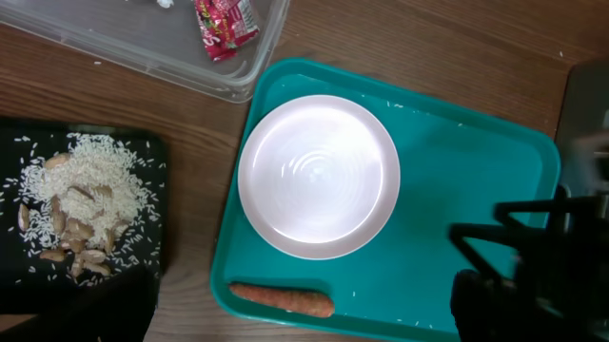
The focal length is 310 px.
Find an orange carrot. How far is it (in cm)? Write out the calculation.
Pixel: (309, 303)
Endpoints: (229, 287), (333, 307)
Size in the image = sqrt((333 - 229)^2 + (307 - 287)^2) = 106 px
Actual size: about 12.4 cm
Distance from the camera = focal length * actual size / size in the image = 310 * 12.4 / 106 = 36.3 cm
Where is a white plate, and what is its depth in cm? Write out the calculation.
Pixel: (318, 171)
Endpoints: (318, 95), (318, 258)
Size in the image = 258 - 95 = 163 px
Actual size: about 18.6 cm
Distance from the camera = focal length * actual size / size in the image = 310 * 18.6 / 163 = 35.4 cm
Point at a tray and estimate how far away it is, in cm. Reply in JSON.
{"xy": [479, 161], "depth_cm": 40.6}
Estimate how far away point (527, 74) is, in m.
0.413
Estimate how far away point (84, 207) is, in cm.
29.6
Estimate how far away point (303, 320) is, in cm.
36.6
